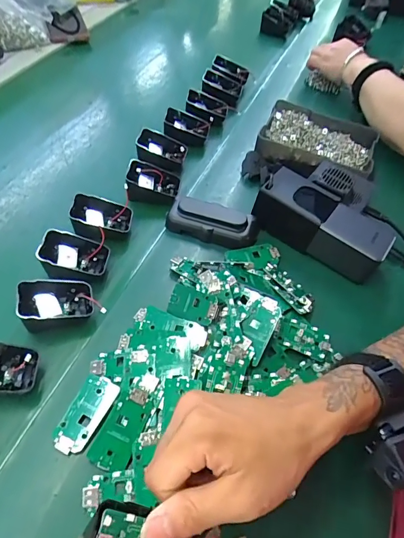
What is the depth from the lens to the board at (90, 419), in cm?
32.9
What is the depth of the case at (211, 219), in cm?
47.3
